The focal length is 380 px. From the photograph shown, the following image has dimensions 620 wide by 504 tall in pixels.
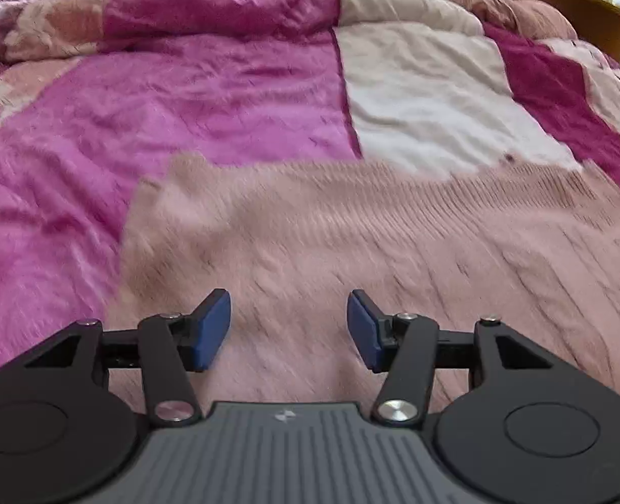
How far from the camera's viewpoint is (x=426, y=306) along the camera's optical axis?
0.19m

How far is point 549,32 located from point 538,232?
2.776 feet

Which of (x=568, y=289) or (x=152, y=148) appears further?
(x=152, y=148)

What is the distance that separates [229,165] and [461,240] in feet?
0.61

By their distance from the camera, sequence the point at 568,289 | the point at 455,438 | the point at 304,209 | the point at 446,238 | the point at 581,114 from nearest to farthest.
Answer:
the point at 455,438 < the point at 568,289 < the point at 446,238 < the point at 304,209 < the point at 581,114

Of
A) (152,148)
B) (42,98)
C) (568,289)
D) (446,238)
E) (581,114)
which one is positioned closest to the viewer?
(568,289)

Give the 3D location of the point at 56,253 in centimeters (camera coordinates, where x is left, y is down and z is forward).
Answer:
(16.3, 0.5, 20.4)

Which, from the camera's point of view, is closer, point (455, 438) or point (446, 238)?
point (455, 438)

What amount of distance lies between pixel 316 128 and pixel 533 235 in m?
0.23

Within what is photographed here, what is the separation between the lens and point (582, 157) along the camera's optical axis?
0.37 m

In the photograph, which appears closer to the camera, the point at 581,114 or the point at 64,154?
the point at 64,154

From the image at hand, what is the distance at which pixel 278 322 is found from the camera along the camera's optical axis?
6.99 inches

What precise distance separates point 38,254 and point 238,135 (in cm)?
20.6

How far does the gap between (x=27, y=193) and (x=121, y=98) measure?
17.6cm

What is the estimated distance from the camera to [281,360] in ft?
0.53

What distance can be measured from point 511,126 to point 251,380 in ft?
1.35

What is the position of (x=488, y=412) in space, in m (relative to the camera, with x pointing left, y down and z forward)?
(-0.033, 0.030, 0.059)

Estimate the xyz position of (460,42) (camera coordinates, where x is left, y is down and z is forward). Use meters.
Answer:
(-0.252, -0.331, 0.510)

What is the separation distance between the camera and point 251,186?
0.836 ft

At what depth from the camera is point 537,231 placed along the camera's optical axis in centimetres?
23.0

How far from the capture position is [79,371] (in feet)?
0.22

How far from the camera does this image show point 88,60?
0.46 metres

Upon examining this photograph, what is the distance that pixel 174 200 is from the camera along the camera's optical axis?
225mm
